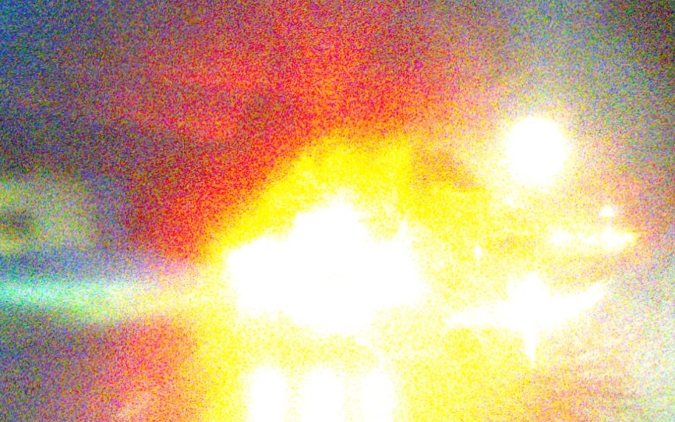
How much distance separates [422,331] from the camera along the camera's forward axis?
3236 cm

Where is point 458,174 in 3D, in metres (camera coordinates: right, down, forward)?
(1.42, -0.43, 31.30)

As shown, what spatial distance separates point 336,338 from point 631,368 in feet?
16.1

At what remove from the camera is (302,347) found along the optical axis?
32443mm

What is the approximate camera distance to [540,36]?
31150mm

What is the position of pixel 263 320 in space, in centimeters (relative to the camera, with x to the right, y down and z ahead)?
(-89, 133, 3252)

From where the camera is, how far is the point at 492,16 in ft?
102

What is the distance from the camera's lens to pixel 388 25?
102 feet

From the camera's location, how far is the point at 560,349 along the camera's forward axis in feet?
95.4

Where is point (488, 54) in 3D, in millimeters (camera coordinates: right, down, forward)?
(1758, -1809, 31181)

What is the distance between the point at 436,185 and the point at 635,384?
5854 millimetres

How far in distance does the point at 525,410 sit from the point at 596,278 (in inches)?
104

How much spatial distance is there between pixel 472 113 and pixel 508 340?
8.80ft

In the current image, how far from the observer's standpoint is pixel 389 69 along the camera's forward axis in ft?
103

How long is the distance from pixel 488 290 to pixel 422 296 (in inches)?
58.0

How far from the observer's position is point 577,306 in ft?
96.1

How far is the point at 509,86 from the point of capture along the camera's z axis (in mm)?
31255

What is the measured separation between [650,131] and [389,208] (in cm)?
316
